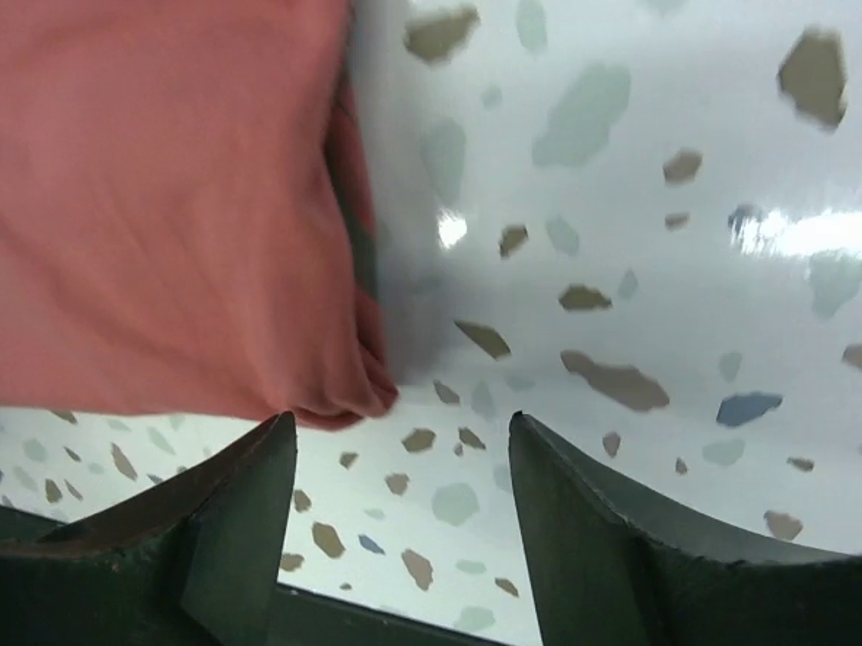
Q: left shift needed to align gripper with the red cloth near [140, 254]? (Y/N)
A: Y
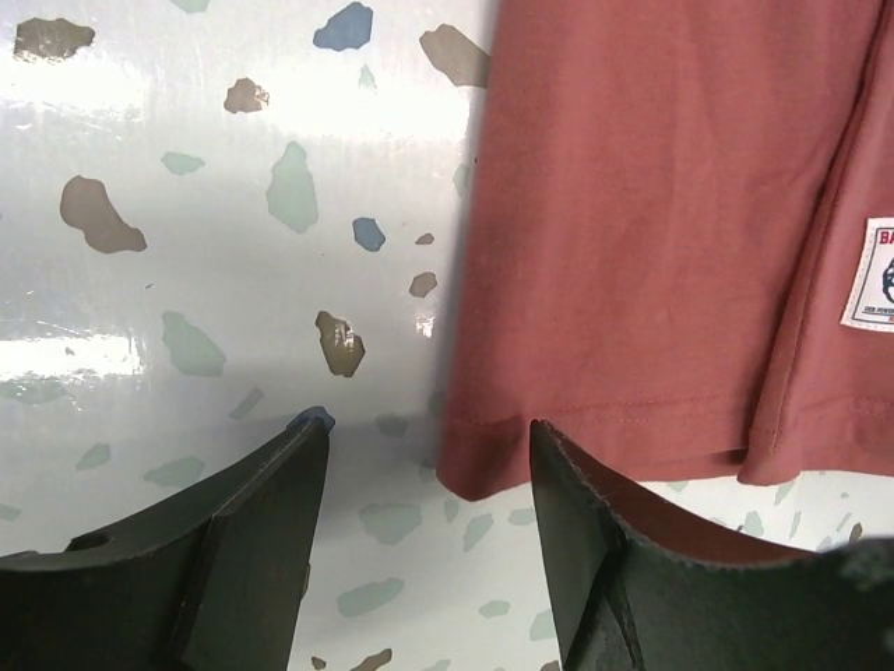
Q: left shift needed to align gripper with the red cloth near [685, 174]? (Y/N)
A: N
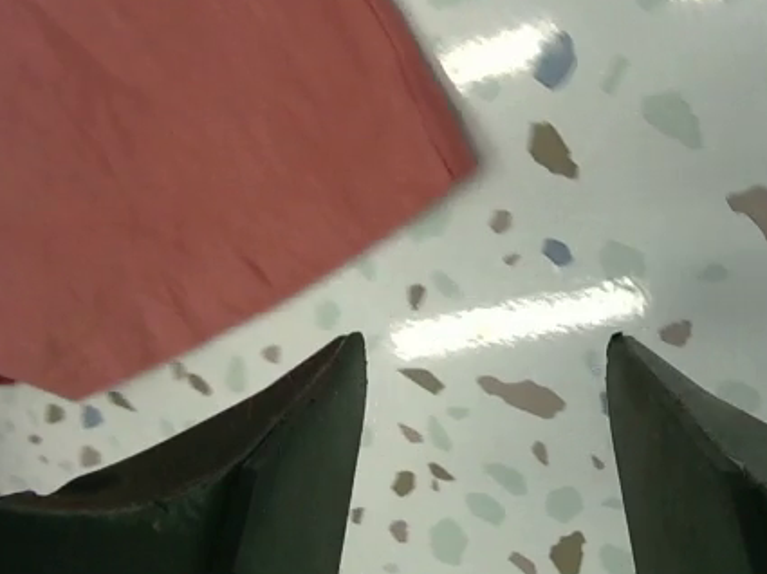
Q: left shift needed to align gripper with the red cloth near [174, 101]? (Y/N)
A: Y
